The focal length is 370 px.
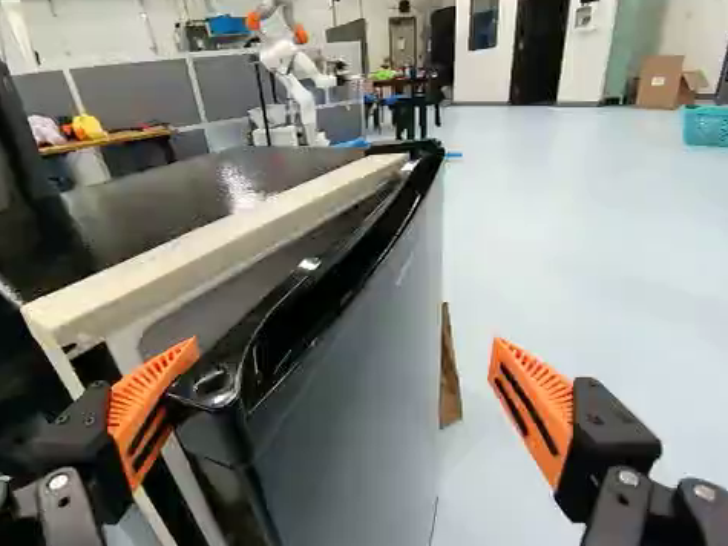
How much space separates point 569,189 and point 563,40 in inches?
194.27

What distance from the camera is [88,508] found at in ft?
0.304

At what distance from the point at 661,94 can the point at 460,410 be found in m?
6.394

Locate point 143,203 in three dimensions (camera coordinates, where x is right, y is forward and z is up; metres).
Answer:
(-0.233, 0.372, 0.073)

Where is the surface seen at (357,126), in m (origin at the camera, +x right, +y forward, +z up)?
(-0.069, 4.003, 1.609)

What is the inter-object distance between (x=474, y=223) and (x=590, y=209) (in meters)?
0.751

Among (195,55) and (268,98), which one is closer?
(195,55)

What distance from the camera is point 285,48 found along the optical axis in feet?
8.154

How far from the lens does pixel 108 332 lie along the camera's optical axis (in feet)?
0.662

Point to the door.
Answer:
(350, 422)

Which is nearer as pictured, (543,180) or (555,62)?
(543,180)

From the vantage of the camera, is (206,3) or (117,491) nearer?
(117,491)

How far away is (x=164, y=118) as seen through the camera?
2.787 m

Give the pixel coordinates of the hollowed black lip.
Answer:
(331, 267)

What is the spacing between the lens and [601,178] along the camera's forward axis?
9.483ft

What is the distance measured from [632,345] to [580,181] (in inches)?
77.79

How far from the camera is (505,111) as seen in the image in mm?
6731

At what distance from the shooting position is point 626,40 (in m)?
5.488

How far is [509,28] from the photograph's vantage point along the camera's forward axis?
6576mm
